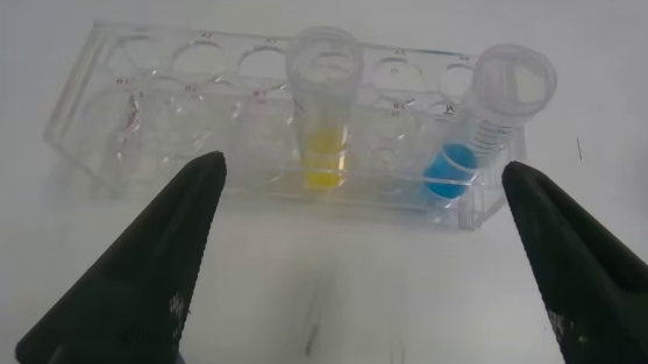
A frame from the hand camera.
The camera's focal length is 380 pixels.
[request] please estimate depth for point x=479, y=99
(Unit: centimetres)
[reply] 14.9cm.
[request] Give me the depth of point x=58, y=273. (Unit: centimetres)
[reply] 23.4cm.
[request] Please identify which of point x=412, y=185 and point x=491, y=56 is nearest the camera.
[reply] Point x=491, y=56.
[request] Give the depth of point x=404, y=177 relative to the camera. (Unit: centimetres)
[reply] 24.2cm.
[request] Range to point x=607, y=206, in centimetres?
[reply] 25.4cm.
